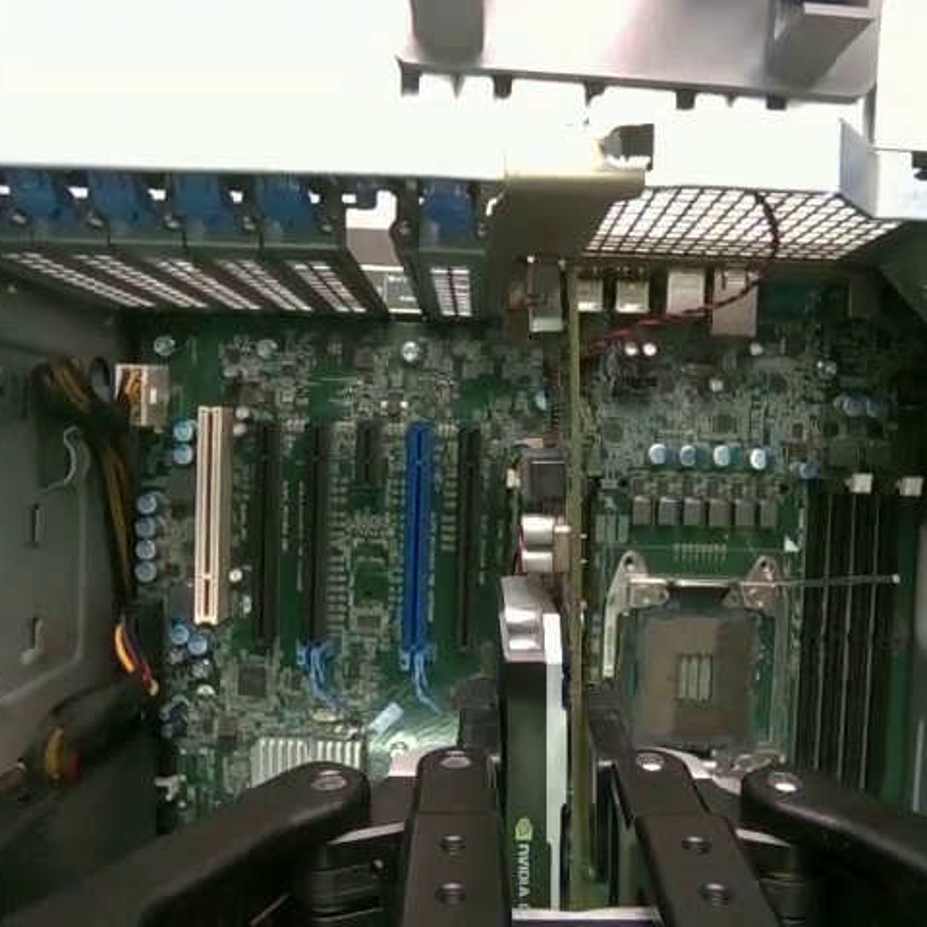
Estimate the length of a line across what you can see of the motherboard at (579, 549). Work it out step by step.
Actual size ≈ 31.0 cm
Edge pixels: (137, 570), (901, 534)
Apparent size = √((901 − 137)² + (570 − 534)²) = 765 px
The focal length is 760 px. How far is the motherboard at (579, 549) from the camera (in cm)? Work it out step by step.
Depth = focal length × actual size ÷ apparent size = 760 × 31.0 ÷ 765 = 30.8 cm
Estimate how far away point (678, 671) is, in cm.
31.2
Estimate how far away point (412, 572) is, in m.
0.302
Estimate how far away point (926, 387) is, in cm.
31.1
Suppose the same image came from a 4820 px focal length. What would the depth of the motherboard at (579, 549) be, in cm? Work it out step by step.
Depth = focal length × actual size ÷ apparent size = 4820 × 31.0 ÷ 765 = 195.3 cm
